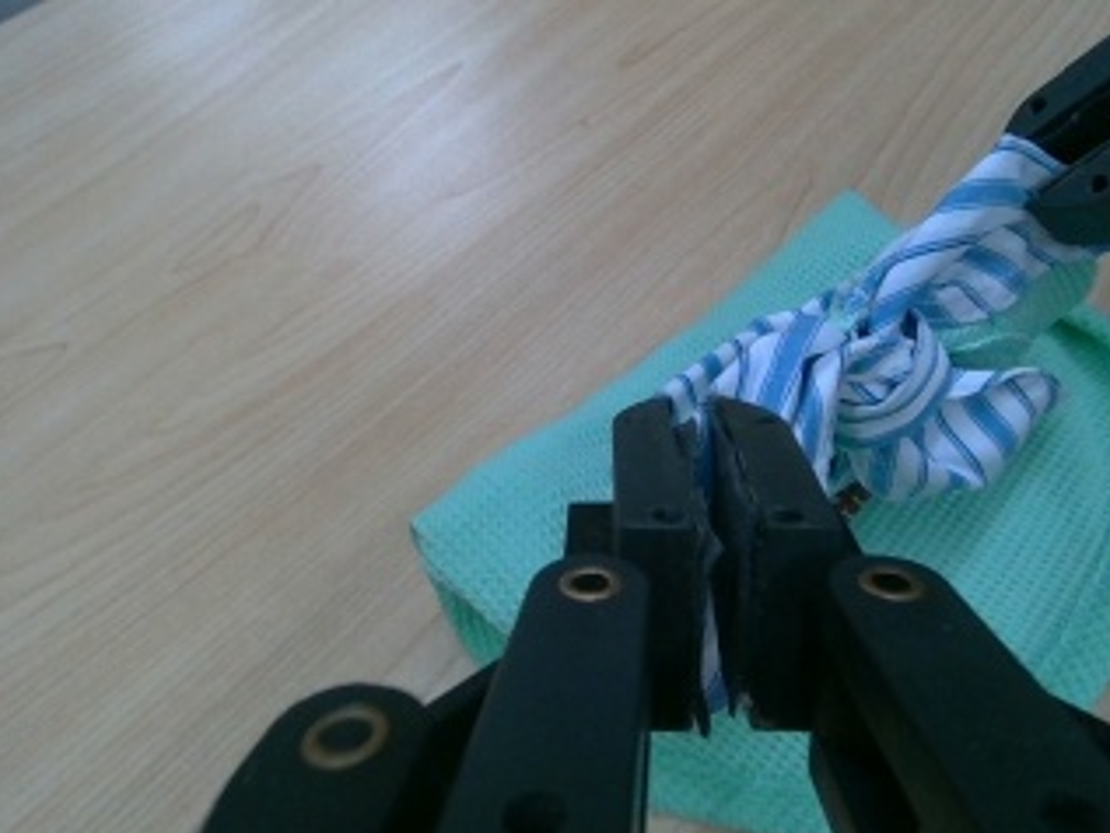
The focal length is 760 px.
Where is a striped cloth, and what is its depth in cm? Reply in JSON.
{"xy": [908, 425], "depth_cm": 15.5}
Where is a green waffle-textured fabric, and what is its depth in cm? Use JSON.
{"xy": [1048, 544], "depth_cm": 18.0}
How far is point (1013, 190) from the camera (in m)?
0.143
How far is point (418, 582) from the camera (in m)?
0.185
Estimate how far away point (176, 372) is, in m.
0.222
